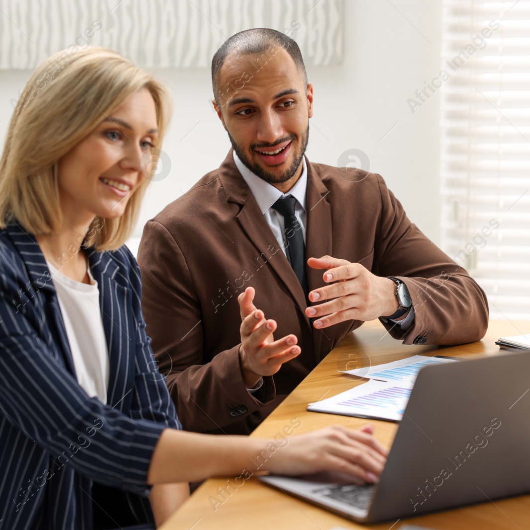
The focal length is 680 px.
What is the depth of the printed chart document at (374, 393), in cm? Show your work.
Edges: (307, 408), (458, 359)
True size: about 27.7 cm
Apparent size = sqrt((458 - 307)^2 + (408 - 359)^2) = 159 px
Distance from the camera = focal length * true size / apparent size = 680 * 27.7 / 159 = 118.5 cm
